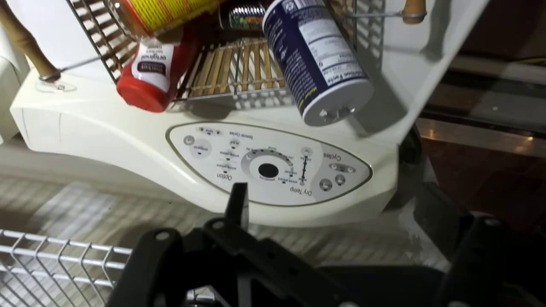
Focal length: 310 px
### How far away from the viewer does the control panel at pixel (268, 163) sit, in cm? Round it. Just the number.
54

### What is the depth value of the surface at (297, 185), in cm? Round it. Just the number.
53

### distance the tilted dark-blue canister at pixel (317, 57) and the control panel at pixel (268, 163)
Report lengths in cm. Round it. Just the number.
25

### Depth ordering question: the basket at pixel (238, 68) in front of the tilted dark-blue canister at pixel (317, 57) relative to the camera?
No.

